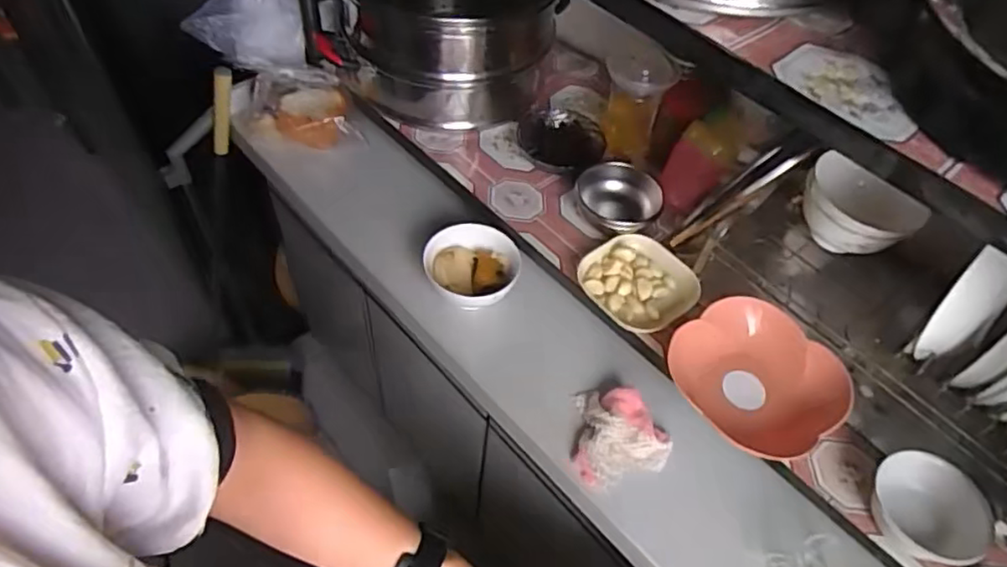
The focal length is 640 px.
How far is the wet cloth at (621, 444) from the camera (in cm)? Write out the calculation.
Opposite edges: (613, 388), (613, 483)
True size ~ 11.7 cm
Size in the image = 483 - 388 = 95 px
Distance from the camera = focal length * true size / size in the image = 640 * 11.7 / 95 = 78.8 cm
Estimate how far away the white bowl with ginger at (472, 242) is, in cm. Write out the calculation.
Opposite edges: (422, 265), (521, 265)
True size ~ 13.8 cm
Size in the image = 521 - 422 = 99 px
Distance from the camera = focal length * true size / size in the image = 640 * 13.8 / 99 = 89.2 cm
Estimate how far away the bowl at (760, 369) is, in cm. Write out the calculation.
Opposite edges: (685, 322), (812, 449)
True size ~ 20.5 cm
Size in the image = sqrt((812 - 685)**2 + (449 - 322)**2) = 180 px
Distance from the camera = focal length * true size / size in the image = 640 * 20.5 / 180 = 72.9 cm
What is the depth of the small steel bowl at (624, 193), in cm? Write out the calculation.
Opposite edges: (574, 198), (663, 198)
True size ~ 12.3 cm
Size in the image = 663 - 574 = 89 px
Distance from the camera = focal length * true size / size in the image = 640 * 12.3 / 89 = 88.4 cm
